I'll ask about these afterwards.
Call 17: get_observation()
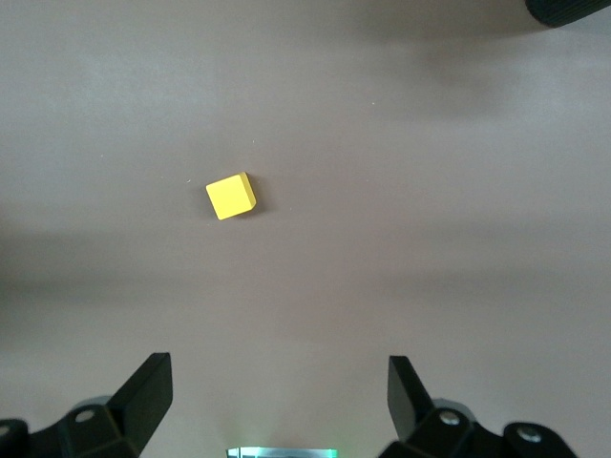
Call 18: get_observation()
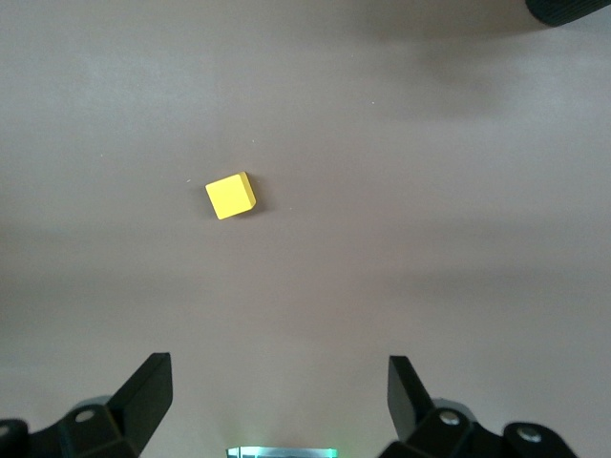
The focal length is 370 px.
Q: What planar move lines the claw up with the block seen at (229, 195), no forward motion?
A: left by 9.0 cm; up by 6.8 cm
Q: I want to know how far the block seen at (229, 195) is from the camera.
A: around 49.1 cm
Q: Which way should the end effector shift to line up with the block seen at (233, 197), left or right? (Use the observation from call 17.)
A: left
